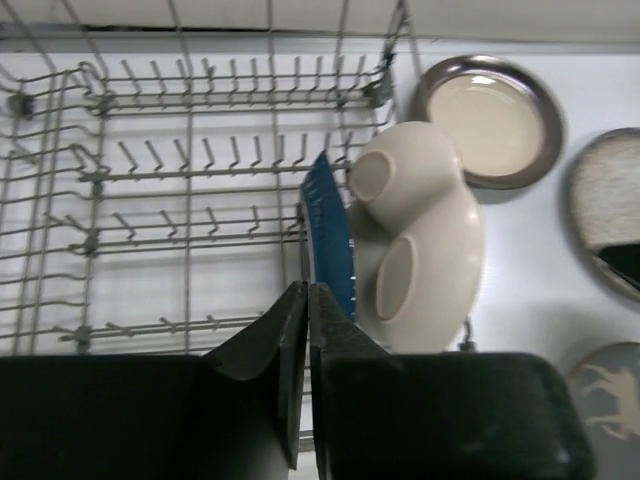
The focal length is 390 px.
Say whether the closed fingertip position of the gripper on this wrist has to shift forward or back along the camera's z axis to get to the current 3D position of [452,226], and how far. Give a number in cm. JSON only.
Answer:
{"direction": "forward", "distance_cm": 13.0}

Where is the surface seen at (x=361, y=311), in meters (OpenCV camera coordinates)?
(0.035, 0.060, 0.359)

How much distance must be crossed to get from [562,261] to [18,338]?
653 millimetres

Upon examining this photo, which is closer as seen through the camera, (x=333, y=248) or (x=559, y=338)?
(x=333, y=248)

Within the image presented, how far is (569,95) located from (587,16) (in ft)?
0.425

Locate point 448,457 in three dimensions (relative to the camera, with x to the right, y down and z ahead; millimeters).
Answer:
(9, 16, 29)

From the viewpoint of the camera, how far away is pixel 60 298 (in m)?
0.428

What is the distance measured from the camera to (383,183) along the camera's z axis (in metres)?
0.331

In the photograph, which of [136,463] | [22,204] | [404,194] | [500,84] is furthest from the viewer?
[500,84]

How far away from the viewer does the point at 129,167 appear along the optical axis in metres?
0.486

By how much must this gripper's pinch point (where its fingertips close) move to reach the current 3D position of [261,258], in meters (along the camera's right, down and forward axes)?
(-0.070, 0.000, 0.332)

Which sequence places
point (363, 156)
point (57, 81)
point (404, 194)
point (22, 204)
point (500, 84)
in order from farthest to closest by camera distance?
point (500, 84), point (57, 81), point (22, 204), point (363, 156), point (404, 194)

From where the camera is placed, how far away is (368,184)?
1.159 ft

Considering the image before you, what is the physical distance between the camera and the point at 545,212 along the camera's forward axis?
0.541 meters

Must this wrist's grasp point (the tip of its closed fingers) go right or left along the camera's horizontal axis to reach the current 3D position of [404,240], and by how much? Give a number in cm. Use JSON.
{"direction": "right", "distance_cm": 6.8}

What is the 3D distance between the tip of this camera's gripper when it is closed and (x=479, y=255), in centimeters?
16.6

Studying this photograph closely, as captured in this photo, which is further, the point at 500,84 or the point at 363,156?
the point at 500,84

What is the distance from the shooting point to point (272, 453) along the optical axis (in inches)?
2.77

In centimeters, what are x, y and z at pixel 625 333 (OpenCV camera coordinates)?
(38.5, 11.2, 49.3)

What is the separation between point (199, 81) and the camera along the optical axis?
543 millimetres

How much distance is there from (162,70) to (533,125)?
54.0 cm

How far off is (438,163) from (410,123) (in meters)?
0.060

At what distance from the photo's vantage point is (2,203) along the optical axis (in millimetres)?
444

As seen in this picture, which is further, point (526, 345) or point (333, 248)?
point (526, 345)

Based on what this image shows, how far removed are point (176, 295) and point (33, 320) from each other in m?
0.145

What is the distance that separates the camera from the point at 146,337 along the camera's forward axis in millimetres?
433

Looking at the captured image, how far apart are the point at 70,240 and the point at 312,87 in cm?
36.8
